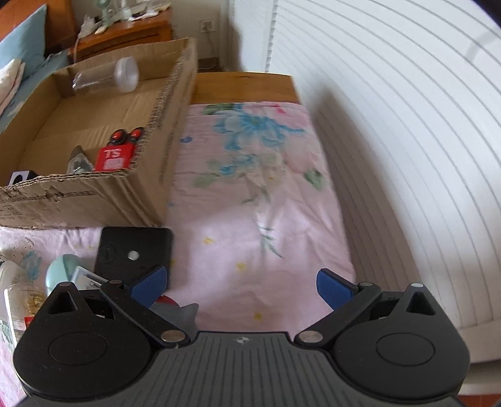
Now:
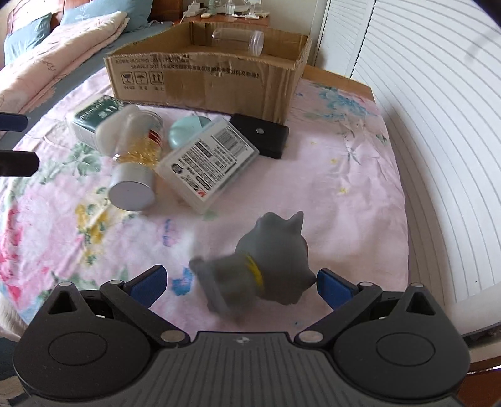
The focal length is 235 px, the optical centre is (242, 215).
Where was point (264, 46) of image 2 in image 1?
[140, 71]
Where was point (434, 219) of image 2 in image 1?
[400, 237]
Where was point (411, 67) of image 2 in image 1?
[342, 34]
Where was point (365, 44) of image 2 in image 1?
[278, 12]
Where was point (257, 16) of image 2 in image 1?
[156, 12]
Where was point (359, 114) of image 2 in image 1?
[276, 142]
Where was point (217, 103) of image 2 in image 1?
[80, 222]
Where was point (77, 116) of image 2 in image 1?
out of view
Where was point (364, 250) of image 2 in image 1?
hidden
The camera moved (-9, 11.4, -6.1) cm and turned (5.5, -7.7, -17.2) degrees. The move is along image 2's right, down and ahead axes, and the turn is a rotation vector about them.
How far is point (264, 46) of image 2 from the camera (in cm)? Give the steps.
Match in image 1: (140, 71)
Lens distortion: too large to triangulate
Depth by eye ~ 36.6 cm
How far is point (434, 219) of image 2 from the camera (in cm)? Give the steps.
Match in image 1: (400, 237)
Lens distortion: too large to triangulate
Depth by eye ~ 29.0 cm
